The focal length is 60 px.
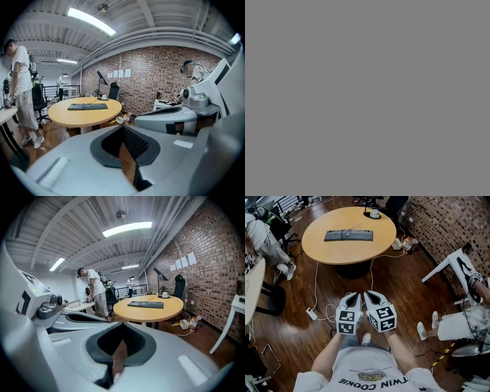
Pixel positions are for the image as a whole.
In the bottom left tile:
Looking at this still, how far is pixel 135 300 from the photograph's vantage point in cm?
98.0

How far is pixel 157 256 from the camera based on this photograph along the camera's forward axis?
2446 mm

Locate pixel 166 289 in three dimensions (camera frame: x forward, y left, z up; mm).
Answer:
(2288, -2015, 193)

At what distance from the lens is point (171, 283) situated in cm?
185.9

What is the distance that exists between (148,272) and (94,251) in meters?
4.13

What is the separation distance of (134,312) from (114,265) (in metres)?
4.53

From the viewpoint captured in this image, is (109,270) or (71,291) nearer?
(71,291)

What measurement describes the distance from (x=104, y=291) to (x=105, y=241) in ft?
6.13

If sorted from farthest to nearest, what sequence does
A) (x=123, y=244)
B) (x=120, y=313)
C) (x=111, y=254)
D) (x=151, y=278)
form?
1. (x=151, y=278)
2. (x=111, y=254)
3. (x=123, y=244)
4. (x=120, y=313)

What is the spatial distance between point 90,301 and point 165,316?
5.108 feet

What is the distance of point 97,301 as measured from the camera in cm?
137.1

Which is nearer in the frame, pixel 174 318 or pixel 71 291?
pixel 174 318

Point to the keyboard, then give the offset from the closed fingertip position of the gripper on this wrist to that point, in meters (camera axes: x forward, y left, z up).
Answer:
(145, 305), offset (0.523, -0.268, -0.083)

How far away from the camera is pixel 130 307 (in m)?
0.71

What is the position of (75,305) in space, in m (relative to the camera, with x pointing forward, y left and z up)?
(1.194, 1.174, -0.296)

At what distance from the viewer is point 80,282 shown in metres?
4.11

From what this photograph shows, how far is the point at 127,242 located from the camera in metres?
2.12

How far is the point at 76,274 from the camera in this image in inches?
144.43
